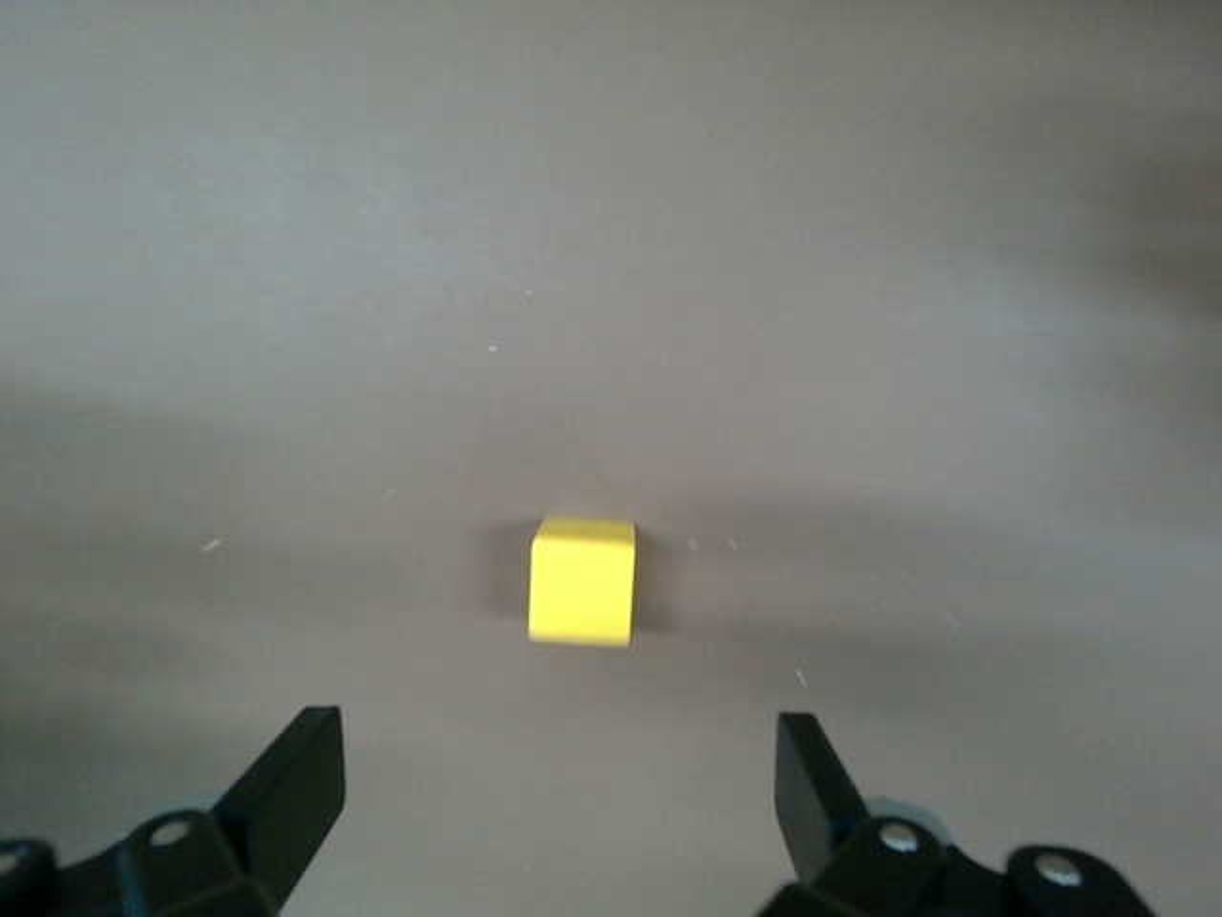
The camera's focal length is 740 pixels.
estimated width of the yellow block at x=583, y=558: 4.8cm
